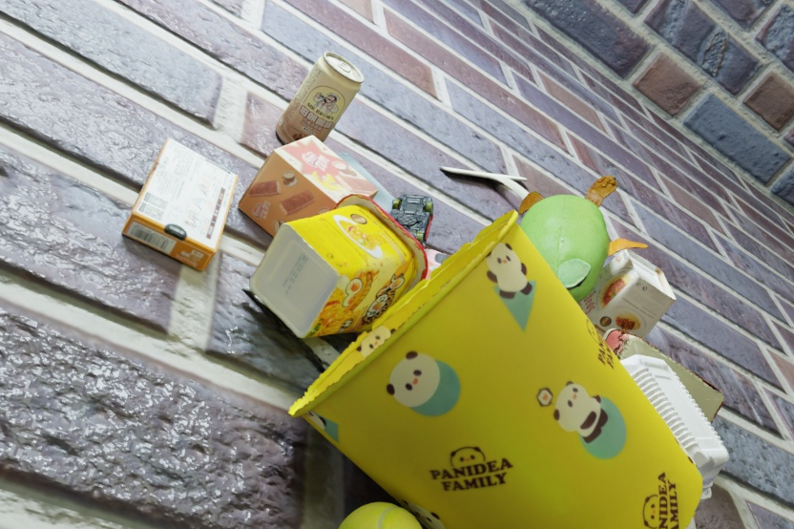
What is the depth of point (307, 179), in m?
0.87
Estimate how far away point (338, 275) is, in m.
0.74
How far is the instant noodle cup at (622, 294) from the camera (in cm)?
121.5
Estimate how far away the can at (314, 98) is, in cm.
105.0
